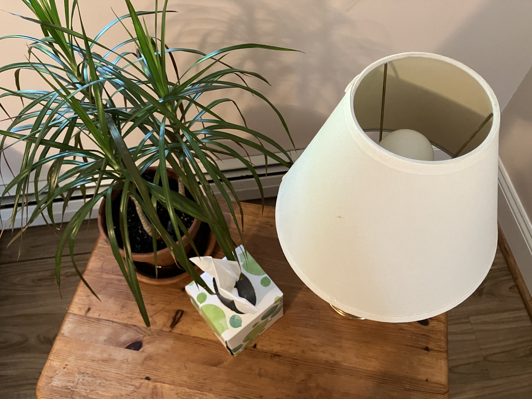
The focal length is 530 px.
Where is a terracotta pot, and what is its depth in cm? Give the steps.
Position in the image: (149, 256)
Endpoints: (98, 211), (189, 249)
Size in the image = sqrt((189 - 98)^2 + (249 - 211)^2) = 99 px
True size: about 15.9 cm
Depth = focal length * true size / size in the image = 530 * 15.9 / 99 = 85.1 cm
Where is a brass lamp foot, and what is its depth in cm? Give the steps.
Position in the image: (346, 314)
Endpoints: (329, 304), (364, 320)
Size in the image = sqrt((364 - 329)^2 + (320 - 304)^2) = 38 px
True size: about 6.4 cm
Depth = focal length * true size / size in the image = 530 * 6.4 / 38 = 89.3 cm
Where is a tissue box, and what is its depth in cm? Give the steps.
Position in the image: (228, 313)
Endpoints: (211, 328), (271, 280)
Size in the image = sqrt((271 - 211)^2 + (328 - 280)^2) = 77 px
True size: about 11.5 cm
Depth = focal length * true size / size in the image = 530 * 11.5 / 77 = 79.2 cm
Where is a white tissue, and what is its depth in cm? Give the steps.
Position in the image: (225, 280)
Endpoints: (205, 256), (254, 314)
Size in the image = sqrt((254 - 205)^2 + (314 - 256)^2) = 76 px
True size: about 10.9 cm
Depth = focal length * true size / size in the image = 530 * 10.9 / 76 = 76.0 cm
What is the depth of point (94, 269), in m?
0.916
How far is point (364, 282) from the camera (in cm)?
57.6
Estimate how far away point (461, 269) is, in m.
0.574
